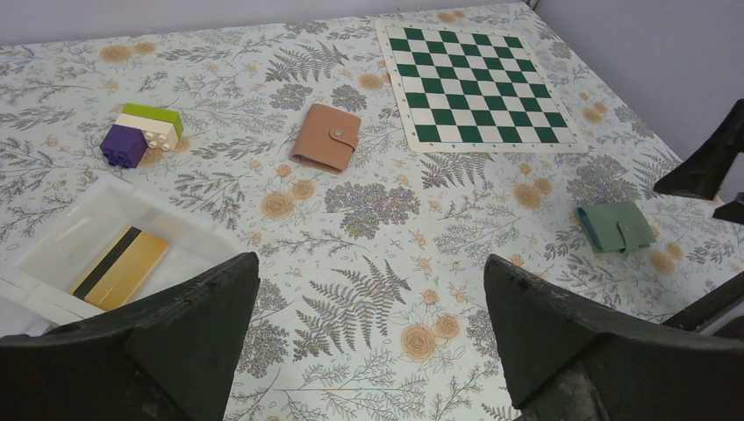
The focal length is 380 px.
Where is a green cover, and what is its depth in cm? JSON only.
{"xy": [616, 227], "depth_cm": 54.9}
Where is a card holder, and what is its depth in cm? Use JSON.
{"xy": [326, 142], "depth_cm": 52.4}
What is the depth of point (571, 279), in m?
0.507
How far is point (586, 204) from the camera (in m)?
0.585
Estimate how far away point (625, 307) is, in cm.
50.1
